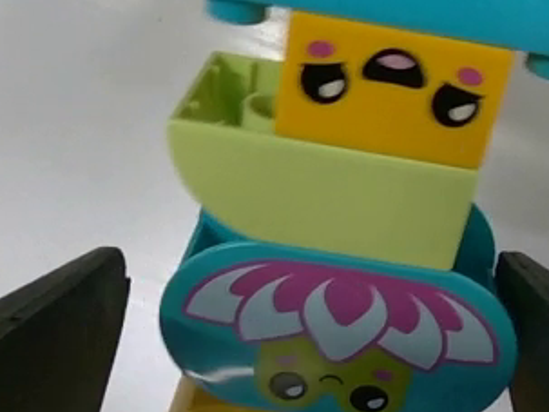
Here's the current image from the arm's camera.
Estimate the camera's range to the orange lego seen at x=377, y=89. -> About 0.093 m from the camera.
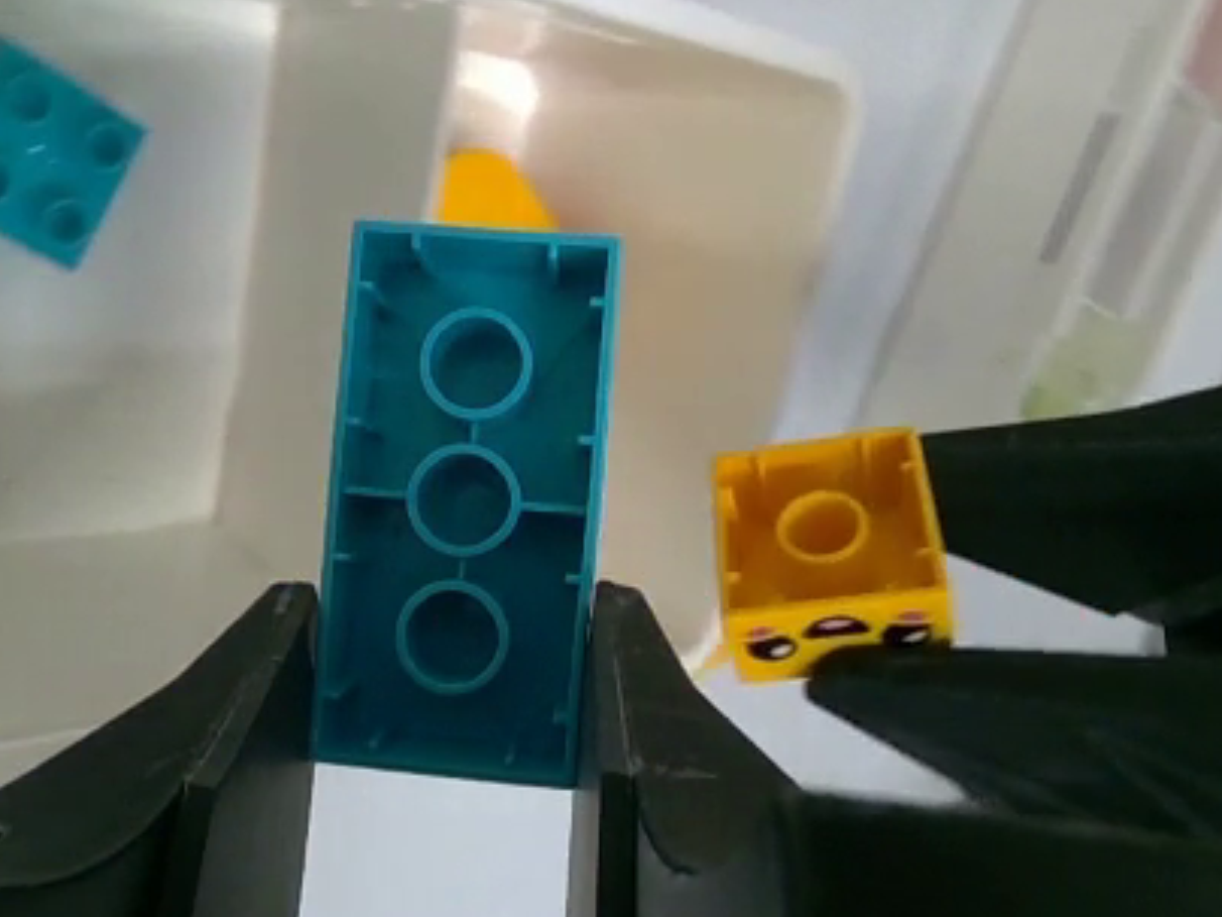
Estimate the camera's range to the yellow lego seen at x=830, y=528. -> About 0.174 m from the camera.
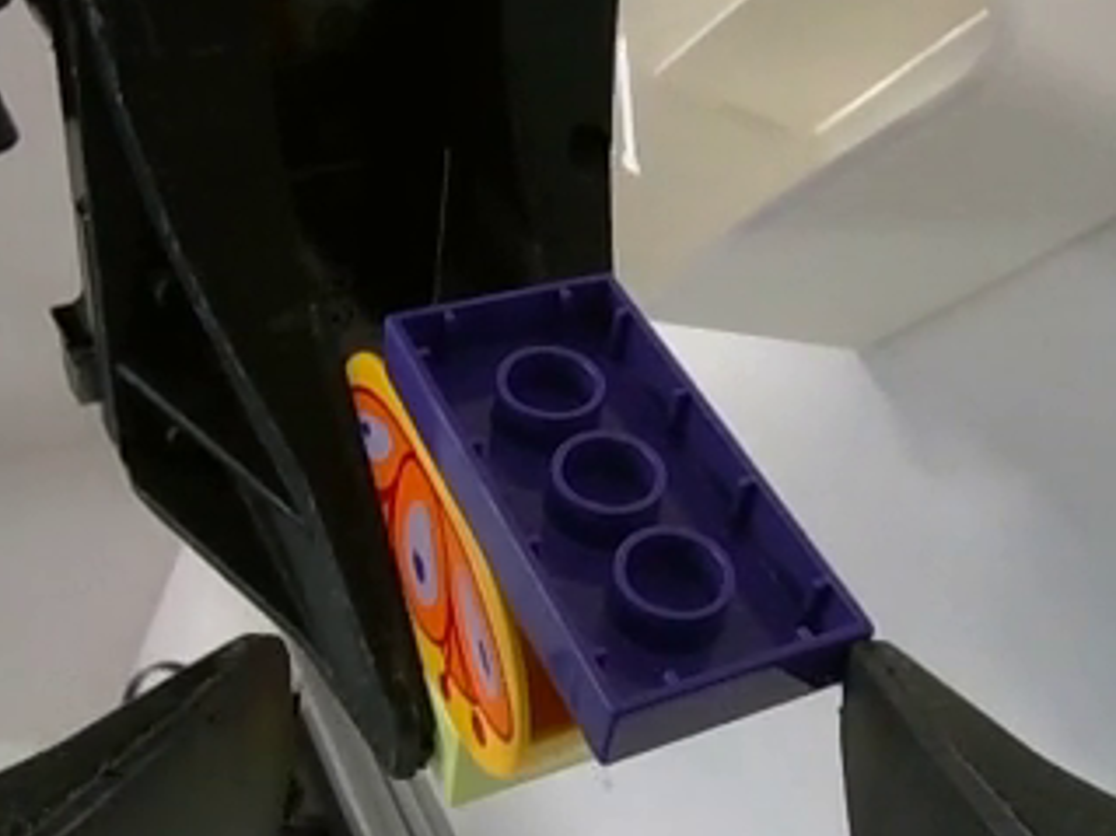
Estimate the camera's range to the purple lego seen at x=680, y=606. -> About 0.150 m from the camera.
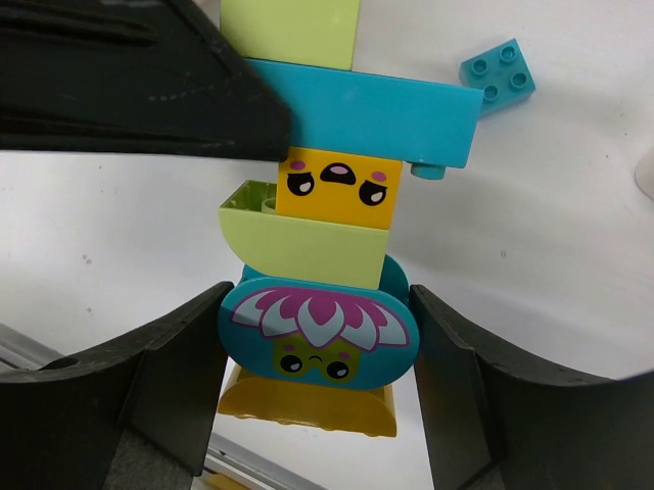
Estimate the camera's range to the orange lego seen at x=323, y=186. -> About 0.102 m from the camera.
